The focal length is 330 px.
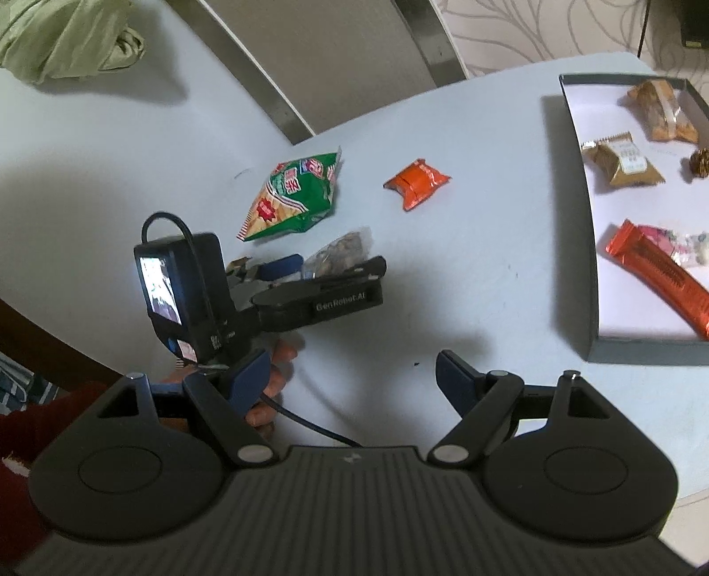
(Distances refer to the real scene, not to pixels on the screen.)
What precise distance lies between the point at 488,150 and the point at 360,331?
232 millimetres

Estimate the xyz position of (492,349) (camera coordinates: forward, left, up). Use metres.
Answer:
(0.211, -0.096, -0.050)

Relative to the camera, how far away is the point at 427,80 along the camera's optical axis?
501mm

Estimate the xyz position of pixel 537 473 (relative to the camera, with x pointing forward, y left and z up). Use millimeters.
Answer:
(45, -33, -35)

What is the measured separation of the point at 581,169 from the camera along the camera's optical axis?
0.795 ft

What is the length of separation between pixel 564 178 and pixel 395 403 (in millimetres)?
245

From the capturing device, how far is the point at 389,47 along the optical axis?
46.1 centimetres

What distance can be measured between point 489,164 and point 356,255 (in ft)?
0.546

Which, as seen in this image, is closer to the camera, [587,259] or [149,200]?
[587,259]

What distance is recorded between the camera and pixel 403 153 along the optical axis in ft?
1.276

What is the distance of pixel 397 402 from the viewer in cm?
22.7

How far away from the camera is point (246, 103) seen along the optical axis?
0.641 meters

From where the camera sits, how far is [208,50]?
524 millimetres

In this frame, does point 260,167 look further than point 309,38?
Yes

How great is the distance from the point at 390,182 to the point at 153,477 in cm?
34.0

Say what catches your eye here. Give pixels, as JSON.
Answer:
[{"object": "tray", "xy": [581, 186]}]

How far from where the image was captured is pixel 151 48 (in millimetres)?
504

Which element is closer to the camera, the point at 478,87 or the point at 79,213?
the point at 478,87
